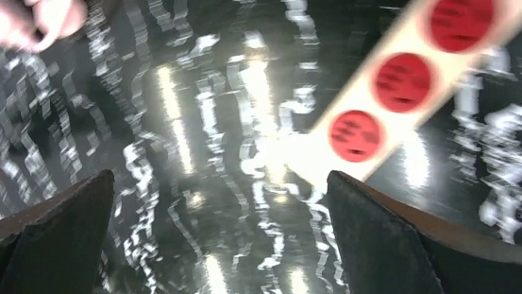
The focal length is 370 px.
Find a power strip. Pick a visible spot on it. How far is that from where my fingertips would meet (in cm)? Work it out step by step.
Where the fingertips would meet: at (219, 178), depth: about 14.9 cm
Power strip: at (409, 69), depth: about 21.6 cm
Forward = object depth - fingertip depth = 21.6 - 14.9 = 6.7 cm
Right of the fingertips: about 11.1 cm
Down from the fingertips: about -5.5 cm
Distance = sqrt(forward^2 + right^2 + down^2) = sqrt(6.7^2 + 11.1^2 + (-5.5)^2) = 14.1 cm
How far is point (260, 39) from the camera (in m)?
0.280
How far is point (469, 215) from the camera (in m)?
0.258
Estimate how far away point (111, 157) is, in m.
0.393
